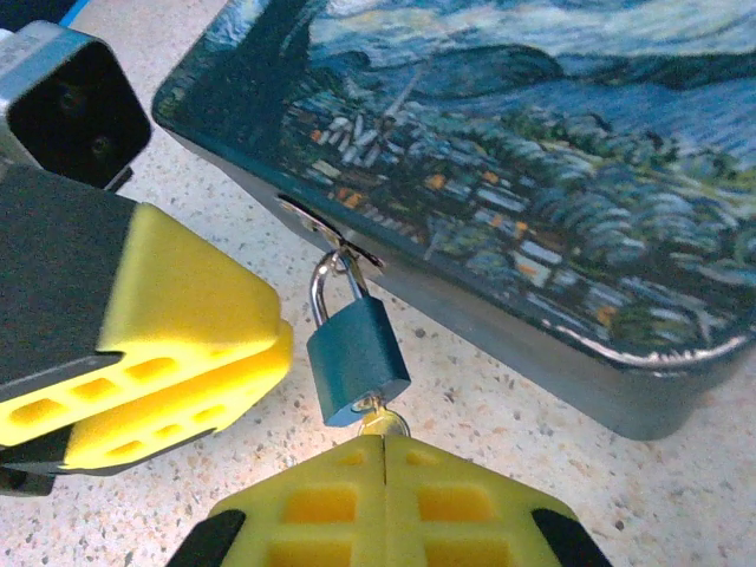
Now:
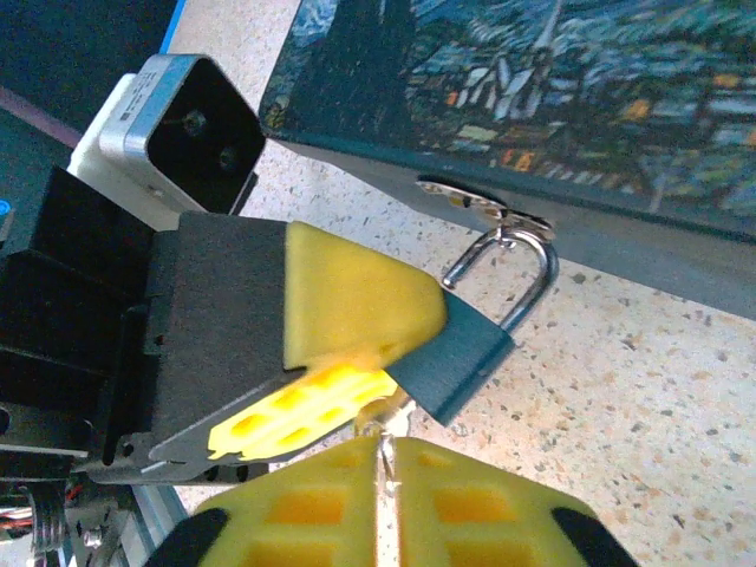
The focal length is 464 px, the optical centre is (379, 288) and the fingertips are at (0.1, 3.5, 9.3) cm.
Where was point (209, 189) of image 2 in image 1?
[72, 170]
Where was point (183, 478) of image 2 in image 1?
out of view
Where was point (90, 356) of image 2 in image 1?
out of view
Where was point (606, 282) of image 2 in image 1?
[441, 340]
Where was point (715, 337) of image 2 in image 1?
[514, 398]
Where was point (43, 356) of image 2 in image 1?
out of view
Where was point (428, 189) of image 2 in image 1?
[285, 207]
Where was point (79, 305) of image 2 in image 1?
out of view
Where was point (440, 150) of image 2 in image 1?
[295, 174]
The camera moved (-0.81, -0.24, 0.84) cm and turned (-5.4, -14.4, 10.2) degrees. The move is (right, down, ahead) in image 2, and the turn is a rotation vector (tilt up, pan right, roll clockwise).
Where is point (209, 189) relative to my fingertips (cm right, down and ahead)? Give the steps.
Same point in image 1: (72, 170)
Lens distortion: small, but the parallax is too slight for a reliable depth
Depth by eye ≈ 15.9 cm
Right of the camera = (x - centre x) × depth / focal length = (209 - 379) × 15.9 / 464 = -5.8 cm
Down from the camera = (y - centre y) × depth / focal length = (189 - 288) × 15.9 / 464 = -3.4 cm
Offset = (right, down, depth) - fingertips = (-5.8, -3.4, 15.9) - (0.1, 3.5, 9.3) = (-5.9, -6.9, 6.6) cm
Between the fingers? no
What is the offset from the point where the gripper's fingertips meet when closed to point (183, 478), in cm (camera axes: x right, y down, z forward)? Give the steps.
Same point in image 1: out of view, so can't triangulate
Depth by eye ≈ 11.4 cm
Right of the camera = (x - centre x) × depth / focal length = (183 - 379) × 11.4 / 464 = -4.8 cm
Down from the camera = (y - centre y) × depth / focal length = (478 - 288) × 11.4 / 464 = 4.7 cm
Offset = (right, down, depth) - fingertips = (-4.8, 4.7, 11.4) - (0.1, 3.5, 9.3) = (-4.9, 1.2, 2.1) cm
Between the fingers? no
